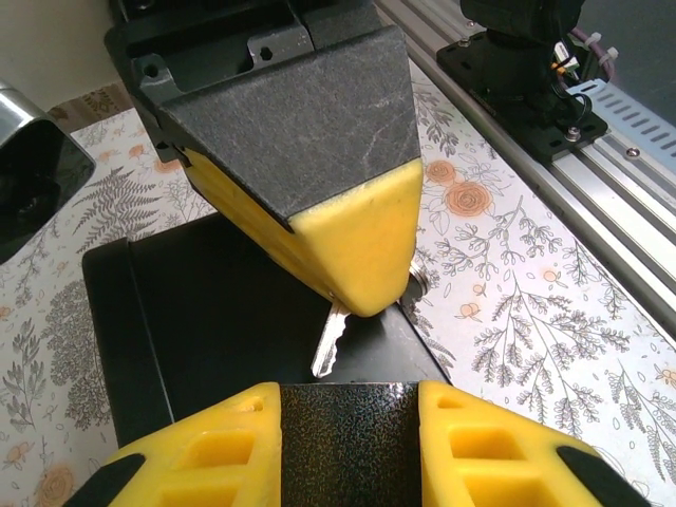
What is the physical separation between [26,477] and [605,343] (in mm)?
432

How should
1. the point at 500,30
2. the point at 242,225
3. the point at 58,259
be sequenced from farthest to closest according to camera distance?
the point at 58,259 > the point at 500,30 > the point at 242,225

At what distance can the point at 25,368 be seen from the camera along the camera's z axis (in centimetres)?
35.8

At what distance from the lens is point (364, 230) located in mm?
94

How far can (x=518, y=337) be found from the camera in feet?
0.965

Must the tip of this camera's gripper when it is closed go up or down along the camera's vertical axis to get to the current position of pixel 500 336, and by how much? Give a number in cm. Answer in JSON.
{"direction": "down", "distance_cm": 2.5}

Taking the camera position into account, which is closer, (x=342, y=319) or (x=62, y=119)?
(x=342, y=319)

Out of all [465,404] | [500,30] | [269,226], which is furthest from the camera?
[500,30]

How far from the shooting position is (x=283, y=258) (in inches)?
4.77

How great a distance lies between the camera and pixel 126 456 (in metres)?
0.063

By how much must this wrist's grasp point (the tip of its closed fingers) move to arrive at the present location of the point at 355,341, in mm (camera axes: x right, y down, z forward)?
(2, -9, 25)

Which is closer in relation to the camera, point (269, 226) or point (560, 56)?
point (269, 226)

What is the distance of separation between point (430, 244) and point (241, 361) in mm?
256

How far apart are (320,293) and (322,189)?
3.9cm

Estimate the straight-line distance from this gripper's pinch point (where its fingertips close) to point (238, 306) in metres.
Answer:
0.052

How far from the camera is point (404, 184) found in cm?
9.4

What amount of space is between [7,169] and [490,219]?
0.327 metres

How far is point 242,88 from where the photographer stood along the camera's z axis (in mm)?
85

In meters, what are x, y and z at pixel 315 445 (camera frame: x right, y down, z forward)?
(-0.005, 0.038, 0.080)

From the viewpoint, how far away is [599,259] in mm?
324

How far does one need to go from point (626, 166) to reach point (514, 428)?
371 mm

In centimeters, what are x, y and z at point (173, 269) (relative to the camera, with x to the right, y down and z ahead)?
(-5.6, 0.5, 13.7)

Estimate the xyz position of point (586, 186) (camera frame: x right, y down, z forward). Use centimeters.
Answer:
(21.0, -5.8, 35.0)

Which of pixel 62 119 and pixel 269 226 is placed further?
pixel 62 119

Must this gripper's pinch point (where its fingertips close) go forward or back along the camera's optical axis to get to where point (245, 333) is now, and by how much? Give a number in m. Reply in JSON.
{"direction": "forward", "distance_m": 0.029}

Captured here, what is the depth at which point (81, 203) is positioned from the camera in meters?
0.461

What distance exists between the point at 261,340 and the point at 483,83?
40.0cm
